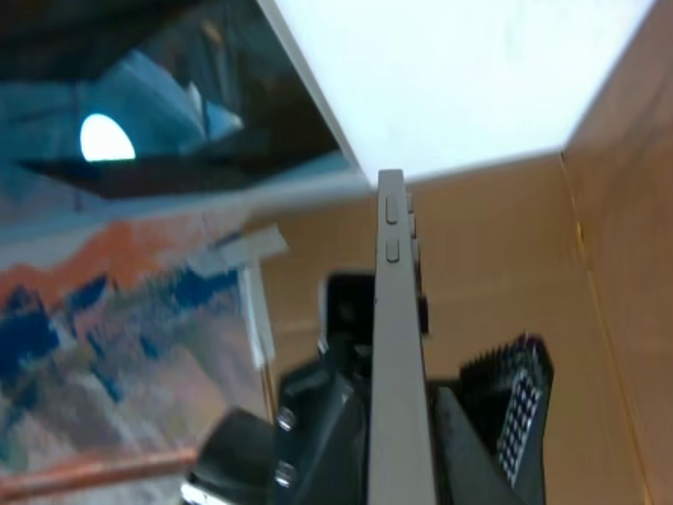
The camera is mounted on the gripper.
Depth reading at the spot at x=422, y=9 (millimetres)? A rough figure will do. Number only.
440
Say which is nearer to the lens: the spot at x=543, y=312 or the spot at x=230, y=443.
spot at x=230, y=443
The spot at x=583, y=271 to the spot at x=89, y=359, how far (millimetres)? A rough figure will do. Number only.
832
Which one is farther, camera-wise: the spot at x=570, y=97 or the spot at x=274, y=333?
spot at x=274, y=333
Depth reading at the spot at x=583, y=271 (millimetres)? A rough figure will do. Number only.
804
